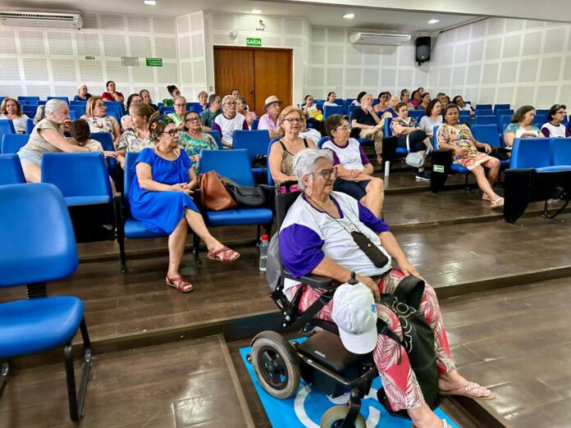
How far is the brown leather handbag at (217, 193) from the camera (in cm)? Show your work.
Opposite edges: (202, 173), (222, 210)
True span ≈ 30.1 cm
Apparent span = √((222 − 202)² + (210 − 173)²) = 42 px
Focal length ≈ 400 px
Distance from the camera = focal length × true span ÷ apparent span = 400 × 30.1 ÷ 42 = 286.7 cm
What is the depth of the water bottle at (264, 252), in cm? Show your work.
Opposite edges: (265, 233), (261, 271)
True span ≈ 27.7 cm
Apparent span = √((265 − 261)² + (271 − 233)²) = 38 px
Distance from the camera = focal length × true span ÷ apparent span = 400 × 27.7 ÷ 38 = 291.6 cm
